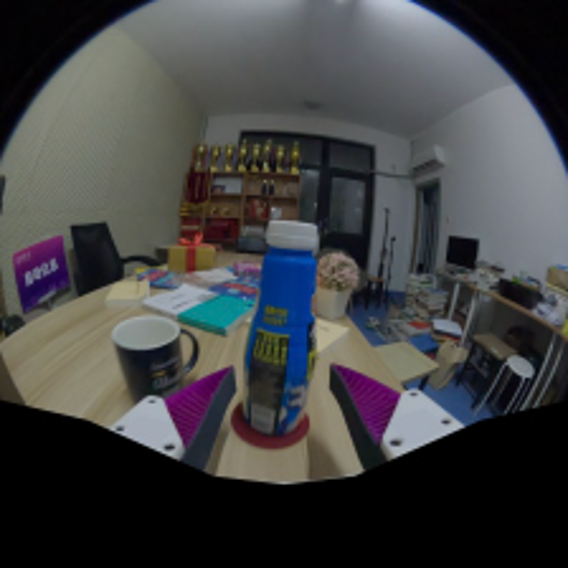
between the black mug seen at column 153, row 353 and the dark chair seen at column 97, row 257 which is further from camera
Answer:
the dark chair
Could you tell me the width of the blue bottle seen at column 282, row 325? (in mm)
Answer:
about 37 millimeters
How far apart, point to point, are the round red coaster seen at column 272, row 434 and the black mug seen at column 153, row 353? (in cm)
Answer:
about 12.3 centimeters
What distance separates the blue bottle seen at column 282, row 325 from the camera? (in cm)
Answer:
about 12.5 centimeters
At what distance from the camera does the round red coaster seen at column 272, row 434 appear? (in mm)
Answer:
about 148 millimeters
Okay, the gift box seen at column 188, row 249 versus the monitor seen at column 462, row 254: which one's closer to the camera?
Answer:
the gift box
